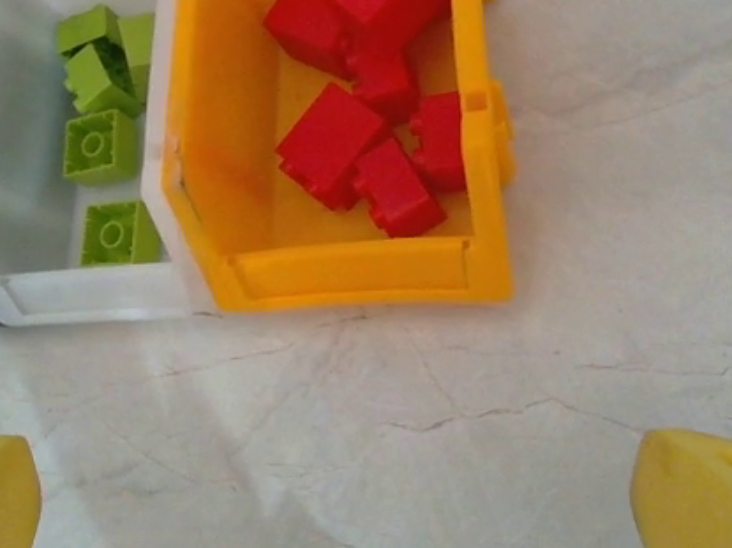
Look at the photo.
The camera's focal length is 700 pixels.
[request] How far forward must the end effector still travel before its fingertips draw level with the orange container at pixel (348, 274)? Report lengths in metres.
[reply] About 0.157 m.
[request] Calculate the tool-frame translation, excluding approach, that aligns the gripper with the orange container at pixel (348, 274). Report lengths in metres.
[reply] Right by 0.008 m and down by 0.066 m.
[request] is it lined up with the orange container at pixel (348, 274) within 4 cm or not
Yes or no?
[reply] No
